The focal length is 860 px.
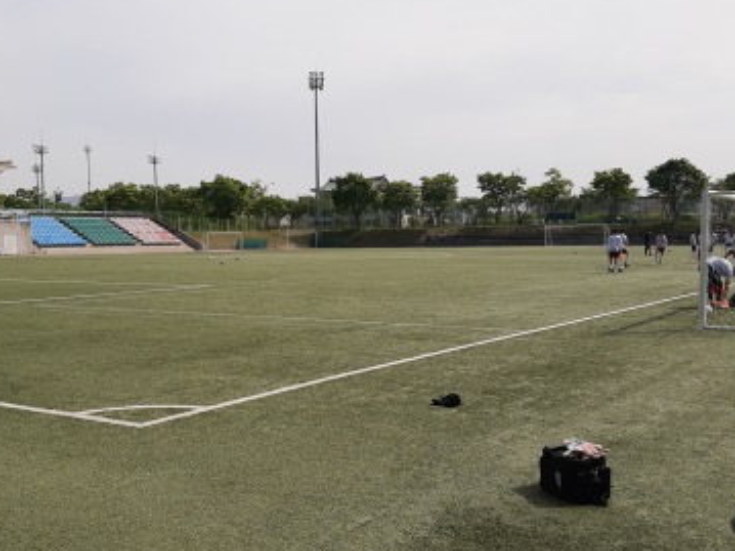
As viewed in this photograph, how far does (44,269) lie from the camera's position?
41.9 m

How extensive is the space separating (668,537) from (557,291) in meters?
20.0

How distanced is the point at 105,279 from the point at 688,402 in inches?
1056

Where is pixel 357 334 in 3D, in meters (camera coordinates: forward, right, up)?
(15.34, -0.19, -1.07)

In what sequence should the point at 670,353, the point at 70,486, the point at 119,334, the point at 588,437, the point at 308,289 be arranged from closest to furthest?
the point at 70,486 → the point at 588,437 → the point at 670,353 → the point at 119,334 → the point at 308,289

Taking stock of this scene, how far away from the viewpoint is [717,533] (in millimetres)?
5361

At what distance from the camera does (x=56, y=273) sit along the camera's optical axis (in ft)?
123

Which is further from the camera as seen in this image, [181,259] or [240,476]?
[181,259]

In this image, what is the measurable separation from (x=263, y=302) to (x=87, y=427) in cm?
1410

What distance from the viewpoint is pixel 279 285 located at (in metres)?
28.6

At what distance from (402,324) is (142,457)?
33.1 feet

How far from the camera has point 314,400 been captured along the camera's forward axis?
947cm

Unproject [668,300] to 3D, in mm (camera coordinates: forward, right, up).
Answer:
(22017, 7534, -645)

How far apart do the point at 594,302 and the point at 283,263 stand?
96.9ft

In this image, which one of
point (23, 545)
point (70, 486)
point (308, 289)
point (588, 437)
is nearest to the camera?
point (23, 545)

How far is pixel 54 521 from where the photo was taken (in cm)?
550

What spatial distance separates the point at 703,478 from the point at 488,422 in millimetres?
2331

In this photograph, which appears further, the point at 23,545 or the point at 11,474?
the point at 11,474

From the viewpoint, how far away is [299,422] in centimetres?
839

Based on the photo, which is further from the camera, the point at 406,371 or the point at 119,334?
the point at 119,334

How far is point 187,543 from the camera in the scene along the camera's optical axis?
5.13 m

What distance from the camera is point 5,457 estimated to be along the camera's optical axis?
7073mm

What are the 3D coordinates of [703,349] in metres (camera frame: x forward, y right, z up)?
(13.44, 5.14, -1.15)
